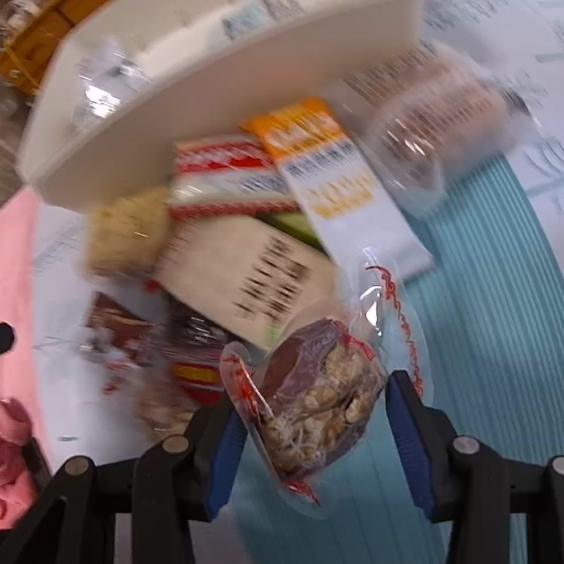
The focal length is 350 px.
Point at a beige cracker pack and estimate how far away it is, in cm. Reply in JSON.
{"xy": [256, 271], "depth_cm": 17.5}
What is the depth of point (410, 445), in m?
0.086
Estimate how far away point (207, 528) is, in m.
0.181
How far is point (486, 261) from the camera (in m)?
0.180
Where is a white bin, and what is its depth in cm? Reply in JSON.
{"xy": [228, 85], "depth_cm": 17.2}
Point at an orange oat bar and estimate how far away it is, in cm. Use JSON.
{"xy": [335, 169], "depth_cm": 17.1}
